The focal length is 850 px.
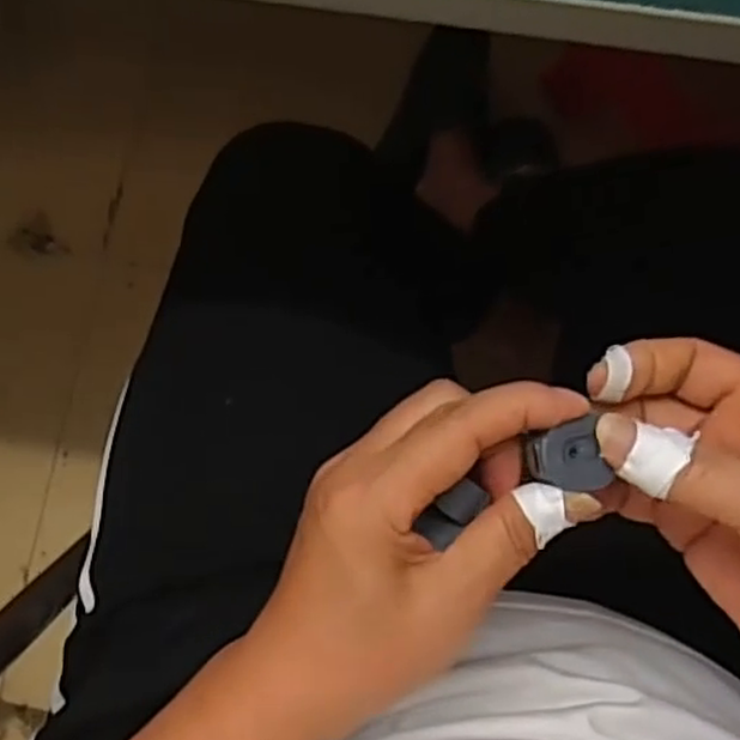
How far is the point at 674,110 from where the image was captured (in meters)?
0.764

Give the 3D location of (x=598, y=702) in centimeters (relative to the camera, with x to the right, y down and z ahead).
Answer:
(8.4, 12.3, 32.2)

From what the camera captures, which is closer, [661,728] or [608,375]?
[608,375]

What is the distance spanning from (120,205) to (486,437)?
2.692 feet

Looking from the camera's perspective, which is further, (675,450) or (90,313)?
(90,313)

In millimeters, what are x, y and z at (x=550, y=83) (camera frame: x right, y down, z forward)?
(195, -312, 928)

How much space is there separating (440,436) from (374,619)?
0.199 feet

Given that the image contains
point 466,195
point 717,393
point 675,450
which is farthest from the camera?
point 466,195

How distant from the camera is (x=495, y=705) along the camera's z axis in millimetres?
324

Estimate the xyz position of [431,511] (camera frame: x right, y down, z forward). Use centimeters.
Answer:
(2.0, 4.7, 28.7)

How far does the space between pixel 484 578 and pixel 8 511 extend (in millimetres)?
830

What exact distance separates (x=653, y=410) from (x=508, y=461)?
0.059 metres

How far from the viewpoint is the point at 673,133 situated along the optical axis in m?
0.774

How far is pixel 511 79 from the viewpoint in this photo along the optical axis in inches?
38.35

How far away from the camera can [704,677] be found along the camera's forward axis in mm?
367

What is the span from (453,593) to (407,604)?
15 mm

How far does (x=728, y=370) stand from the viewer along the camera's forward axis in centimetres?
29.4

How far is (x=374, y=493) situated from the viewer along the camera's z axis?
0.264 meters

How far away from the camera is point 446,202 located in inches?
32.90

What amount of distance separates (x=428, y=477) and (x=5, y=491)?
833mm

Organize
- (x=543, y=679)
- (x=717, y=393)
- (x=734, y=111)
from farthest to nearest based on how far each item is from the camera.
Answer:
(x=734, y=111), (x=543, y=679), (x=717, y=393)

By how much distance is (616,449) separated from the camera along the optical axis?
10.89 inches

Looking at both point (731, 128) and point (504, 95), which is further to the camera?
point (504, 95)
